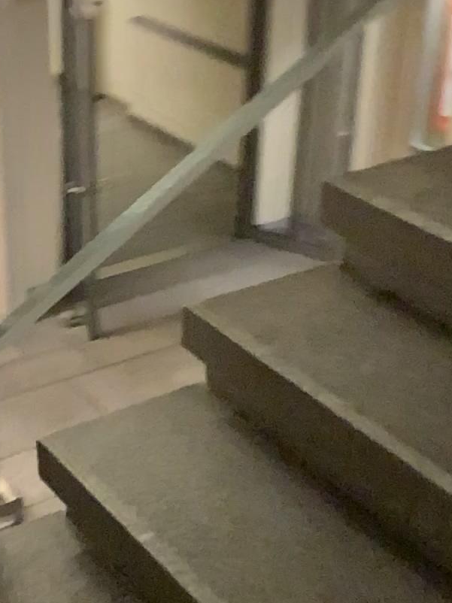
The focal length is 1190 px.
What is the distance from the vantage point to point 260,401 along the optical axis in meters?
1.89

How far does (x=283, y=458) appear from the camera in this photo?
186 cm

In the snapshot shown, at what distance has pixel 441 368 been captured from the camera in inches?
71.6

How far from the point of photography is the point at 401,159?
6.97ft

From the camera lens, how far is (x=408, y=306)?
198 centimetres

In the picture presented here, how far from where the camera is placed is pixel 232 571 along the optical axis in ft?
5.34

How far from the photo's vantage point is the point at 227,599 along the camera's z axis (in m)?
1.57
